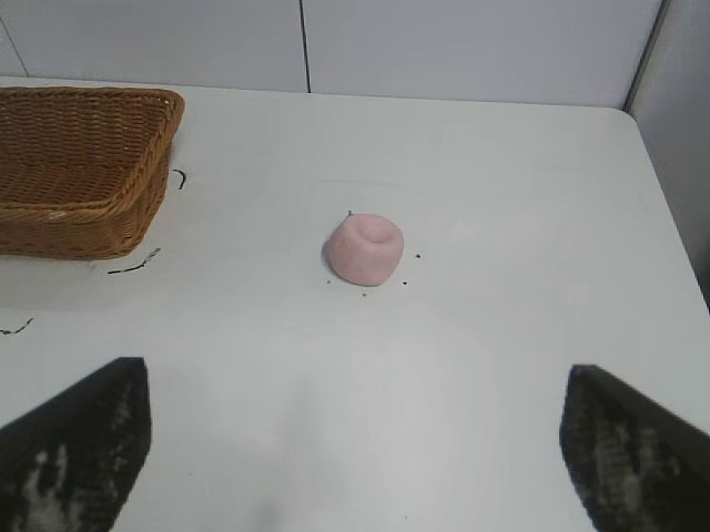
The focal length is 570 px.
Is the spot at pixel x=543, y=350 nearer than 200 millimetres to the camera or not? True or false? False.
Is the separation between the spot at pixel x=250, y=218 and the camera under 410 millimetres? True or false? False.
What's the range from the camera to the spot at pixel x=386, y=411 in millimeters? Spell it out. Three hundred ninety-five millimetres.
